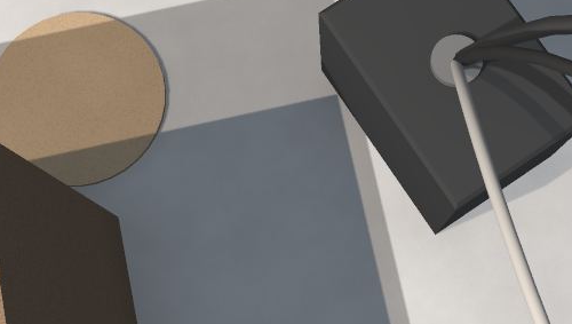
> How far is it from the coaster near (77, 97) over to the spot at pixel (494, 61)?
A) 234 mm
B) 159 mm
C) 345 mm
A
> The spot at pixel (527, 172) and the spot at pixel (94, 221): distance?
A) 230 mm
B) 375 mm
A
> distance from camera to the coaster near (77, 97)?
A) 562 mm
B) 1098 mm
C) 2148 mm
A
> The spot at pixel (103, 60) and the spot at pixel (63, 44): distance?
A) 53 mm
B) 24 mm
B
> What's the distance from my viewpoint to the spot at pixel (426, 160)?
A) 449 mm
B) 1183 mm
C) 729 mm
A
